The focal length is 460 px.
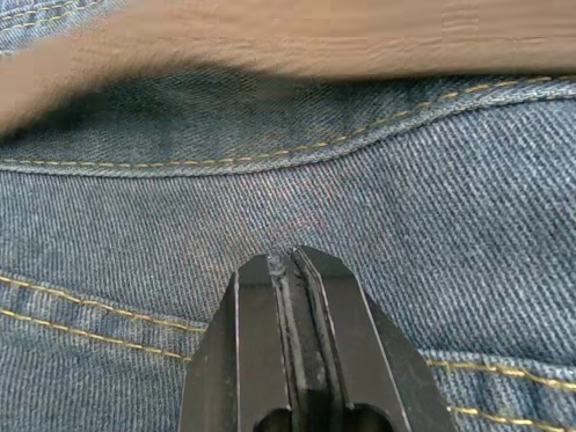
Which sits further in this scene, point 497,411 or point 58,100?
point 58,100

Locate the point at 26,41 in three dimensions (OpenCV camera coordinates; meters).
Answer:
(-0.077, -0.052, 0.131)

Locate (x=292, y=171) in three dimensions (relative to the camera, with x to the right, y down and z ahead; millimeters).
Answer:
(1, -10, 103)

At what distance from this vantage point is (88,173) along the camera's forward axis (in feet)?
0.358

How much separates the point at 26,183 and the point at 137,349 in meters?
0.051

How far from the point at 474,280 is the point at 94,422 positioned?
8.0cm

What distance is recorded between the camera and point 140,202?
107 mm

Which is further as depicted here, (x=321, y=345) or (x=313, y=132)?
(x=313, y=132)

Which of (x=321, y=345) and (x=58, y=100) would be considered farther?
(x=58, y=100)

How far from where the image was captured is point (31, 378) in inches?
3.57

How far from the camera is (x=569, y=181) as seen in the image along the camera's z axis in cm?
8.4

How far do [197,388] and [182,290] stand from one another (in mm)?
41

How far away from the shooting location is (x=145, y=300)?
9.8cm

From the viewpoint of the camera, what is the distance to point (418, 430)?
5.6 cm

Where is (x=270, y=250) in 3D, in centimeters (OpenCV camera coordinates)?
(-0.4, 0.7, 9.8)

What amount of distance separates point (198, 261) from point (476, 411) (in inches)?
2.40

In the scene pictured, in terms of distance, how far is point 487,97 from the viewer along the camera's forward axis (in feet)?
0.298

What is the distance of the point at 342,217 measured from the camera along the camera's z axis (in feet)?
0.325

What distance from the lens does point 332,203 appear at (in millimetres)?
100

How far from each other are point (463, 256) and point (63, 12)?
0.132 meters

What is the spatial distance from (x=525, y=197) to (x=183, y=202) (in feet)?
0.229
